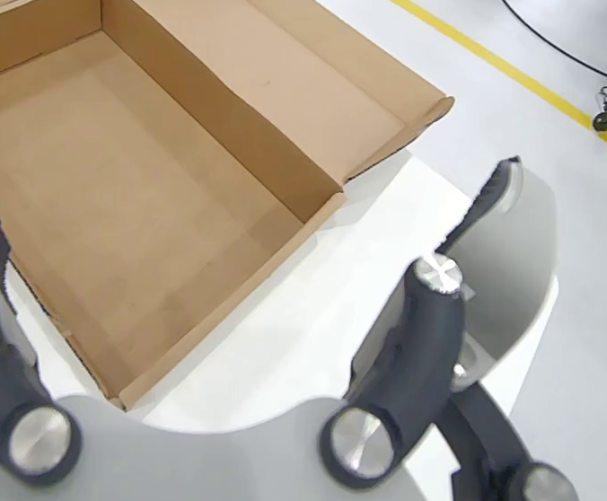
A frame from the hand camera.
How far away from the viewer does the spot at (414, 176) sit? 19.3 inches.
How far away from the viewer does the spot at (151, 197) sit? 14.4 inches.
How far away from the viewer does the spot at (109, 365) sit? 12.2 inches.
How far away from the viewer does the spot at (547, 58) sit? 75.4 inches.
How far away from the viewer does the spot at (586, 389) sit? 47.5 inches.
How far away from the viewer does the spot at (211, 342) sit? 13.6 inches.
